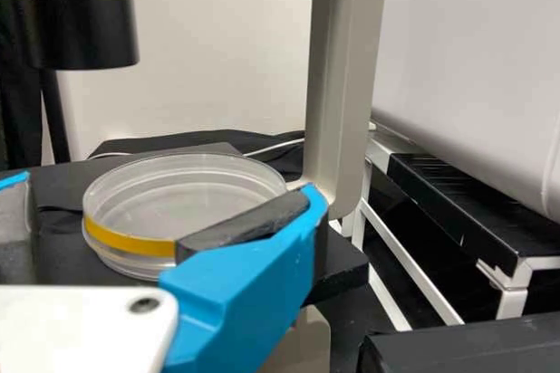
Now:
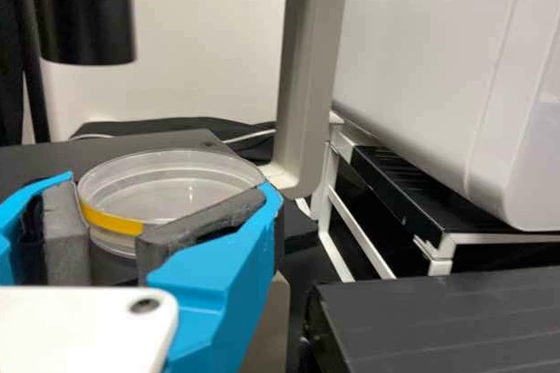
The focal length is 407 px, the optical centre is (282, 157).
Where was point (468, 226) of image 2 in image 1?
[546, 248]
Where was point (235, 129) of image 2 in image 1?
[256, 142]
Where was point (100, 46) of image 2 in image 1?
[93, 49]
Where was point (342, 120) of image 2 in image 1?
[373, 126]
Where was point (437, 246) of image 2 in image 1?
[510, 274]
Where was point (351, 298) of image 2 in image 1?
[417, 352]
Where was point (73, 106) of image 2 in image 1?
[91, 124]
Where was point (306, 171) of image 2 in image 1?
[344, 187]
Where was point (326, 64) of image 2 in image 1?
[364, 60]
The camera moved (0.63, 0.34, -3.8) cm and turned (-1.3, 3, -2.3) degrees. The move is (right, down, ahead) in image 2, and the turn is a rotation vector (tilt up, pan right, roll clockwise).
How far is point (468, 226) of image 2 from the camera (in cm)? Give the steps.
In image 1: (546, 248)
Lens distortion: small
With the camera's turn undone = (546, 248) rotated by (1.3, -3, 2.3) degrees = (512, 245)
Disparity in x = 512 - 468 = 44 px
Pixels from centre = 512 - 282 = 230 px
Depth = (focal length · move right - pixels from centre · move ahead) / disparity = (407 · 0.63 - 230 · (-3.8)) / 44 = (256.41 - (-874)) / 44 = 1130.41 / 44 = 25.7 cm
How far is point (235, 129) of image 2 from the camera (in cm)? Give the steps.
In image 1: (256, 142)
Lens distortion: small
With the camera's turn undone = (256, 142) rotated by (1.3, -3, 2.3) degrees = (235, 131)
Disparity in y = 131 - 129 = 2 px, too small to triangulate
Estimated depth ≈ 66.9 cm
